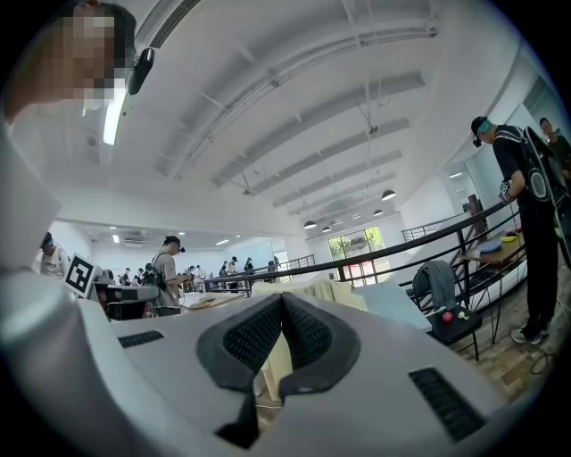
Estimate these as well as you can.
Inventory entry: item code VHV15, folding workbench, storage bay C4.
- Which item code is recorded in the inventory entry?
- The recorded item code is VHV15.
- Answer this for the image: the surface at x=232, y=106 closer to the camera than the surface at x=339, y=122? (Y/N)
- Y
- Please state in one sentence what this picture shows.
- The picture shows a wide-angle view from a gripper inside a large white room where several people are standing and working near tables and a dark railing.
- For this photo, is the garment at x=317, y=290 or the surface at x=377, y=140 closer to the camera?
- the garment at x=317, y=290
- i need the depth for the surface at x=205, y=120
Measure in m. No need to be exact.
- approximately 1.7 m
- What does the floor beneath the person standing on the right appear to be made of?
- Wood or wood-look planks
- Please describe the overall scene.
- The scene is a spacious indoor area with a white beamed ceiling, hanging lamps and a dark railing curving across the middle. Several people, some wearing head-mounted devices, stand among tables in the background and at the right. The dark jaws of a gripper occupy the foreground, and a chair with a grey garment draped over it stands near the railing.
